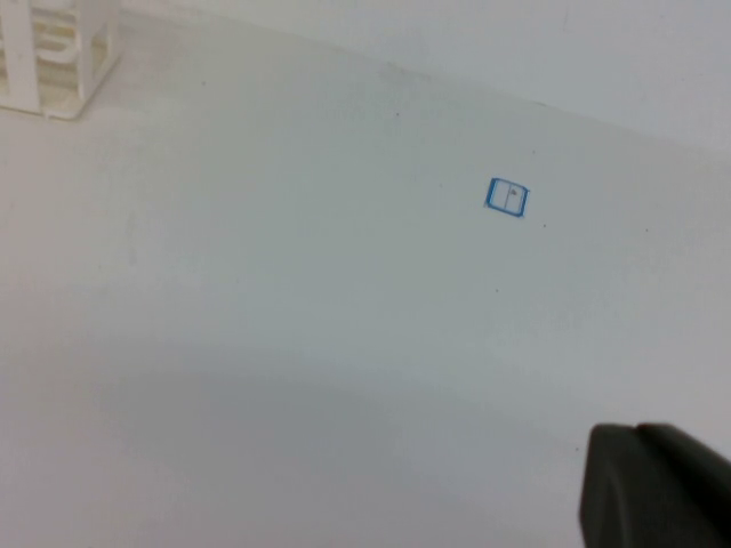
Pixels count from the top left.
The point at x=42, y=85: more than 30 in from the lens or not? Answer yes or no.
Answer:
No
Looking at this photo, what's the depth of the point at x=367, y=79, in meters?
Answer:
0.448 m
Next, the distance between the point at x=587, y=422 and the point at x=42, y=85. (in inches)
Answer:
11.8 in
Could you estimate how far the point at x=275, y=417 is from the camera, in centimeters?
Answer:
25.3 cm
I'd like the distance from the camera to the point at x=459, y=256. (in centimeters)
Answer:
34.2 cm
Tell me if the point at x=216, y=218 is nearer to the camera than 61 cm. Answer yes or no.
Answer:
Yes
